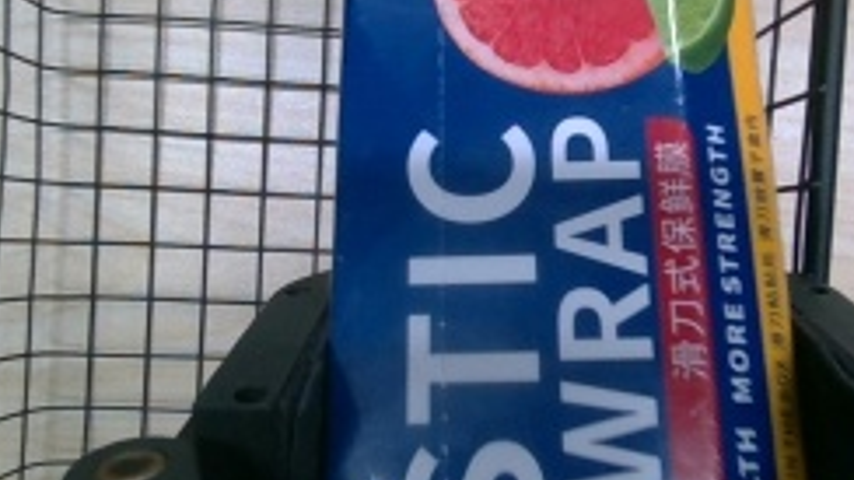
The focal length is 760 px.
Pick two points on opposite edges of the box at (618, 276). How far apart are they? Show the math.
Real span ~ 4.6 cm
Opposite edges: (334, 276), (782, 276)
Span in the image = 782 - 334 = 448 px
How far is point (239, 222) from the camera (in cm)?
17.9
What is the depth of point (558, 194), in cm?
7.8
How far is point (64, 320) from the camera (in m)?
0.176
